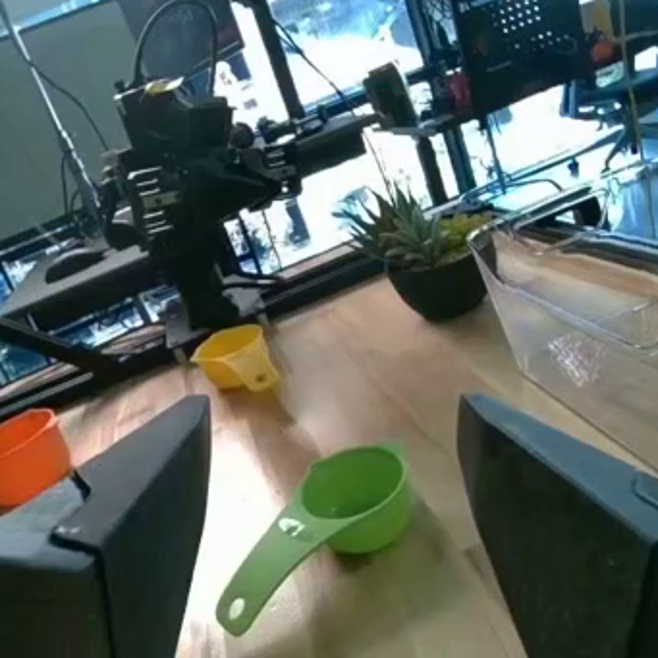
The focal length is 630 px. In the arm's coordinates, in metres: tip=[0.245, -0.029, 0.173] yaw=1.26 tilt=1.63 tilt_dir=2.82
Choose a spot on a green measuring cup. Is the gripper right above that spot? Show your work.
Green measuring cup: at (375, 514)
Where the gripper would land: below the picture
Offset right in the picture ≈ -0.016 m
Offset up in the picture ≈ 0.187 m
Picture right, in the arm's axes = (cos(yaw), sin(yaw)) = (cos(1.26), sin(1.26)) = (0.306, 0.952)
Picture up, in the arm's axes = (-sin(yaw), cos(yaw)) = (-0.952, 0.306)
Move = offset right × picture right + offset up × picture up = -0.016 × (0.306, 0.952) + 0.187 × (-0.952, 0.306) = (-0.183, 0.042) m
Target = tip + move = (0.245, -0.029) + (-0.183, 0.042) = (0.062, 0.013) m
Length of the move = √((-0.183)² + 0.042²) = 0.188 m
Lined up (within 0.02 m)? 0.188 ≥ 0.02, so no
